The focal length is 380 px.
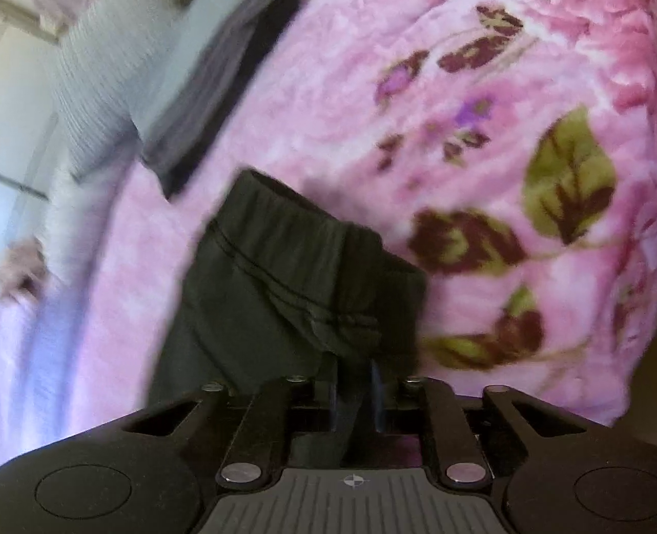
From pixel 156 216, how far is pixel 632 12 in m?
0.615

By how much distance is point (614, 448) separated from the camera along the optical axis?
51 mm

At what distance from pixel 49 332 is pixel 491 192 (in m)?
0.860

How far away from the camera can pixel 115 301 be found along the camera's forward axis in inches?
23.43

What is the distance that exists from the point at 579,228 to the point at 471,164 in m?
0.071

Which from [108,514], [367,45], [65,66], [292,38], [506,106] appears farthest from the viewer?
[65,66]

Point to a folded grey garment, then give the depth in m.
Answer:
[211, 69], 0.414 m

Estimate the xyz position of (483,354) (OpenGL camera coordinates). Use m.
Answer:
(0.072, -0.041, -0.165)

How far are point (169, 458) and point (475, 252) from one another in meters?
0.165

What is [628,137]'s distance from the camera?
14.0 centimetres

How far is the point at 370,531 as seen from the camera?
44 mm

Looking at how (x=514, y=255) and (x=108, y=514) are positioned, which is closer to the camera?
(x=108, y=514)

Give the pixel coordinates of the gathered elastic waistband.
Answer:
(313, 223)

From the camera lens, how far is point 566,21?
16.6cm

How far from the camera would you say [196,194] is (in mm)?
460

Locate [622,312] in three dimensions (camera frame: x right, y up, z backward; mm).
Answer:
(160, -25, -163)

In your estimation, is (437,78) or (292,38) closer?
(437,78)

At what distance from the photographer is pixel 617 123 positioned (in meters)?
0.143

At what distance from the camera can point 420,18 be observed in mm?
256
